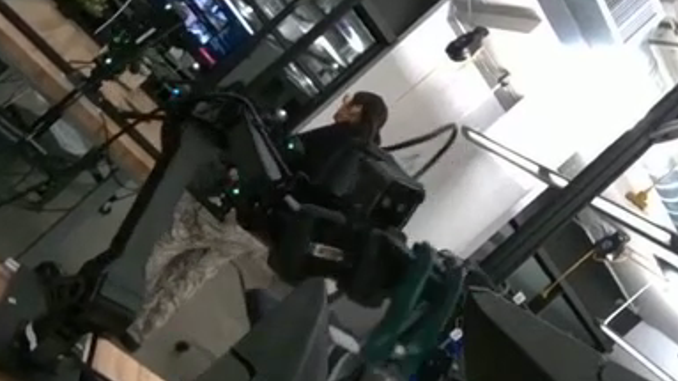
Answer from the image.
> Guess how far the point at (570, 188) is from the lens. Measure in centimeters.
82.7
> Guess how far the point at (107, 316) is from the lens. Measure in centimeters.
69.0
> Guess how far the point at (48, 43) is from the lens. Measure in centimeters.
206.3
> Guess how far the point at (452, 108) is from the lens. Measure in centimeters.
559.2
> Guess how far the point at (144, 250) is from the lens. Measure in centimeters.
70.2
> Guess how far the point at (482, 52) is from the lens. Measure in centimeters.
551.8
